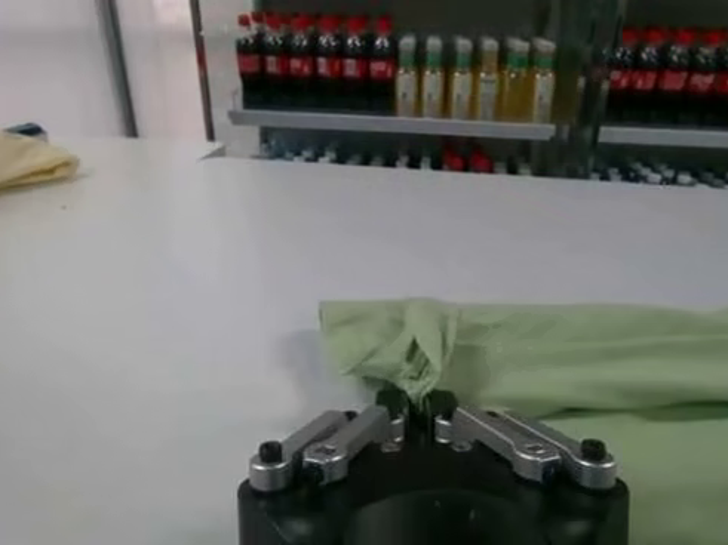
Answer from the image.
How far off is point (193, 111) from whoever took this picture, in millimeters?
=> It's 2089 mm away.
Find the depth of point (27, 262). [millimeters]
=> It's roughly 361 mm from the lens.
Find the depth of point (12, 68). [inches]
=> Around 78 in.
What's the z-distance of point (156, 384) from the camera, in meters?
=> About 0.25 m.
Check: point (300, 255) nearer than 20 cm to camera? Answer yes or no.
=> No.
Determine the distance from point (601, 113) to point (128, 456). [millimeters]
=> roughly 1267 mm
